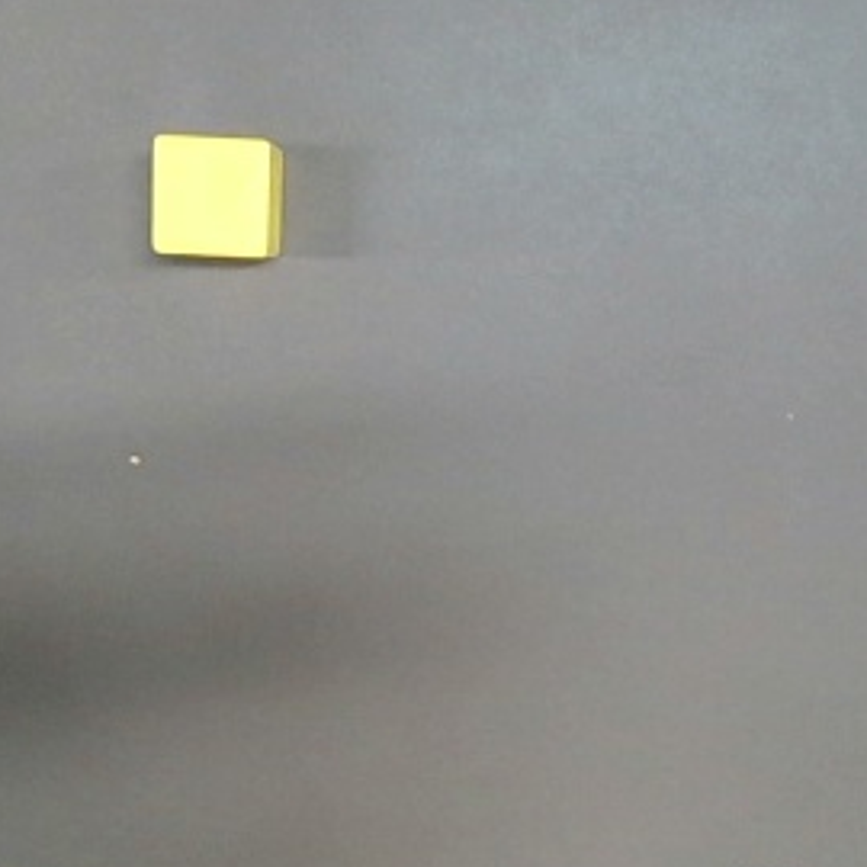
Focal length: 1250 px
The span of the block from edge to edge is 56 mm.
